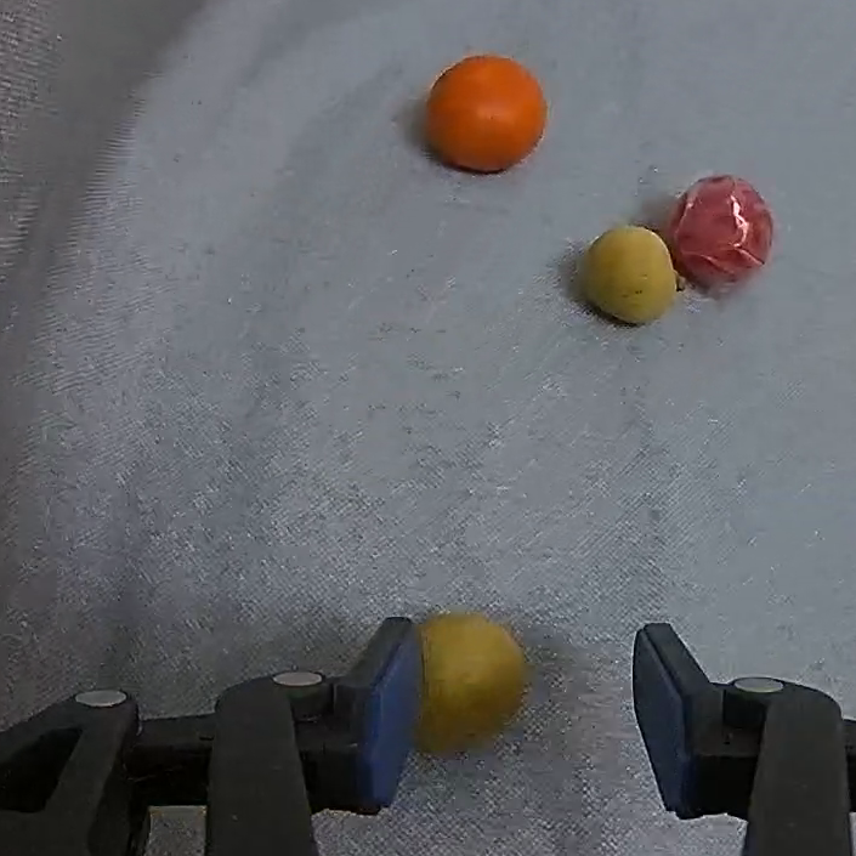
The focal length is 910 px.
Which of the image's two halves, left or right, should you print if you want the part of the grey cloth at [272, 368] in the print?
Left.
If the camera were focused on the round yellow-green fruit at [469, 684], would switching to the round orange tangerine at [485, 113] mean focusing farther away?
Yes.
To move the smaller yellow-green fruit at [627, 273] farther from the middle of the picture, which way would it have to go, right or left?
Right.
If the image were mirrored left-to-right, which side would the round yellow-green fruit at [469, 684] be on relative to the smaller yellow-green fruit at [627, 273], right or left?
Right.
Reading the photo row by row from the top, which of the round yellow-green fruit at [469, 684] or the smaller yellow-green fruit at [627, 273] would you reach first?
The smaller yellow-green fruit.
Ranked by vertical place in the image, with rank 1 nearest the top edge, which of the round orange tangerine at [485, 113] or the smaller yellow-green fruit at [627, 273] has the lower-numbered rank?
The round orange tangerine.
